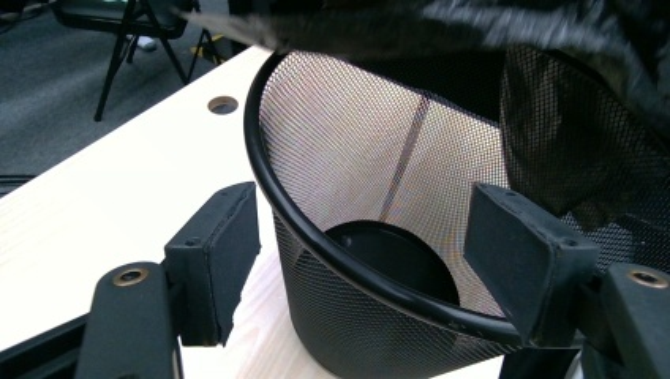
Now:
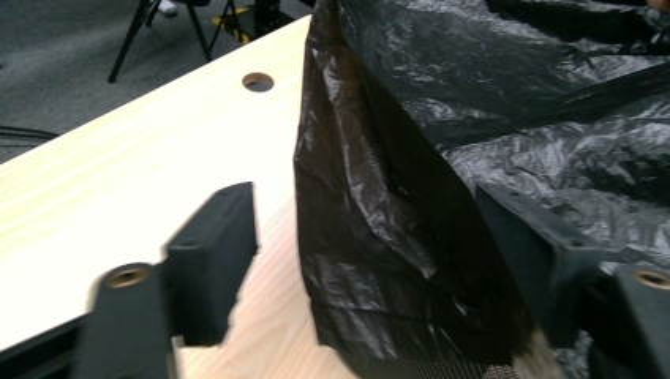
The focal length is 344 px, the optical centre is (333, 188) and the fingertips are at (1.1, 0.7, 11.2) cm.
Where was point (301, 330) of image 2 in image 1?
[272, 332]
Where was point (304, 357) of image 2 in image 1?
[275, 358]
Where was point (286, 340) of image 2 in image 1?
[258, 342]
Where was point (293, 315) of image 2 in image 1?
[264, 318]
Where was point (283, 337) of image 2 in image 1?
[256, 340]
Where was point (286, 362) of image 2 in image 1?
[259, 363]
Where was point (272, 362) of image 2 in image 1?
[246, 364]
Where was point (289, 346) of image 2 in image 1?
[262, 348]
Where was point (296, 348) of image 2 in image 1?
[268, 349]
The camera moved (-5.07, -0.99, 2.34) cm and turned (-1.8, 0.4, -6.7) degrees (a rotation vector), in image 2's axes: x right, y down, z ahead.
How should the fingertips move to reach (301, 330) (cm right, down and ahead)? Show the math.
Match in image 1: (272, 332)
Lens distortion: small
With the camera's turn undone = (272, 332) rotated by (1.8, -0.4, 6.7) degrees = (255, 312)
Parallax in x = 255 - 301 = -46 px
Pixels from centre = 255 - 333 = -78 px
Depth = (focal length * move right - pixels from centre * move ahead) / parallax = (344 * (-5.07) - (-78) * 2.34) / (-46) = (-1744.08 - (-182.52)) / (-46) = -1561.56 / (-46) = 33.9 cm
Right of the camera = (x - centre x) * depth / focal length = (301 - 333) * 33.9 / 344 = -3.2 cm
Down from the camera = (y - centre y) * depth / focal length = (330 - 188) * 33.9 / 344 = 14.0 cm
From the fingertips = (right, down, depth) - fingertips = (-3.2, 14.0, 33.9) - (1.1, 0.7, 11.2) = (-4.3, 13.3, 22.7) cm
Between the fingers? no
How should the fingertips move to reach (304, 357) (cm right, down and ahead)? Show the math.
Match in image 1: (275, 358)
Lens distortion: small
With the camera's turn undone = (275, 358) rotated by (1.8, -0.4, 6.7) degrees = (255, 337)
Parallax in x = 255 - 304 = -49 px
Pixels from centre = 255 - 333 = -78 px
Depth = (focal length * move right - pixels from centre * move ahead) / parallax = (344 * (-5.07) - (-78) * 2.34) / (-49) = (-1744.08 - (-182.52)) / (-49) = -1561.56 / (-49) = 31.9 cm
Right of the camera ~ -2.7 cm
Down from the camera ~ 15.8 cm
From the fingertips = (right, down, depth) - fingertips = (-2.7, 15.8, 31.9) - (1.1, 0.7, 11.2) = (-3.8, 15.1, 20.7) cm
Between the fingers? no
